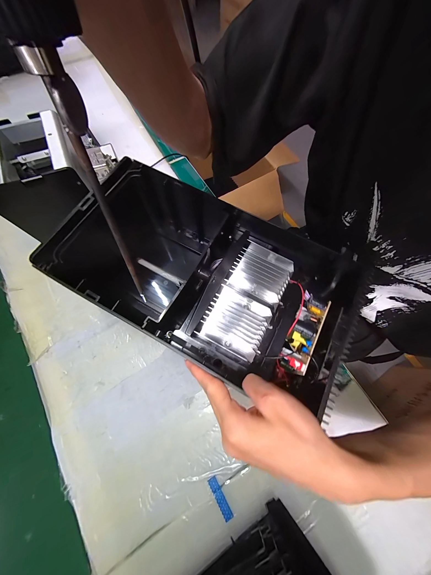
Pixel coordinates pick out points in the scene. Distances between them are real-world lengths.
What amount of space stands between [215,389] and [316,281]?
182mm

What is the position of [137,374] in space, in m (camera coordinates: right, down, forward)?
(-0.123, 0.138, 0.312)

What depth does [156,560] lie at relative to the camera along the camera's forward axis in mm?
241

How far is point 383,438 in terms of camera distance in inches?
7.34

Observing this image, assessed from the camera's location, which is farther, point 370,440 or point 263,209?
point 263,209

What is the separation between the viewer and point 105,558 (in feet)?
0.80

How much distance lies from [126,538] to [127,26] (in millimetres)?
480

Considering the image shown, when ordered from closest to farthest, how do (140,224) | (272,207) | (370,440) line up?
(370,440) → (140,224) → (272,207)

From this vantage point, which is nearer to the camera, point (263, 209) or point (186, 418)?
point (186, 418)

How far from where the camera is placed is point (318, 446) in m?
0.15

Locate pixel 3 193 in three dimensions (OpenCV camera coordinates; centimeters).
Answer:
(-27.9, -12.4, 25.9)

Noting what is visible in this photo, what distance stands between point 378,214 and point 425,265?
0.230 ft

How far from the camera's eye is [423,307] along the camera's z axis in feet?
0.74

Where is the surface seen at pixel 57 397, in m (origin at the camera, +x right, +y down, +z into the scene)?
(-0.241, 0.167, 0.301)

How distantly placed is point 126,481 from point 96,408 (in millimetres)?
103

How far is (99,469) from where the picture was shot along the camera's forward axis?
271 millimetres

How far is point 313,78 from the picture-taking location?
18.7 cm

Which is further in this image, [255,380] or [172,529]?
[172,529]

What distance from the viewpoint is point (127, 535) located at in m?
0.25

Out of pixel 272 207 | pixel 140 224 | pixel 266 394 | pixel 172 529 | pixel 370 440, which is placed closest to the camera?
pixel 266 394

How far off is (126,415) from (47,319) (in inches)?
8.21

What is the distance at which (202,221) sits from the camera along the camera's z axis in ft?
1.07

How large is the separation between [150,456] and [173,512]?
0.227ft
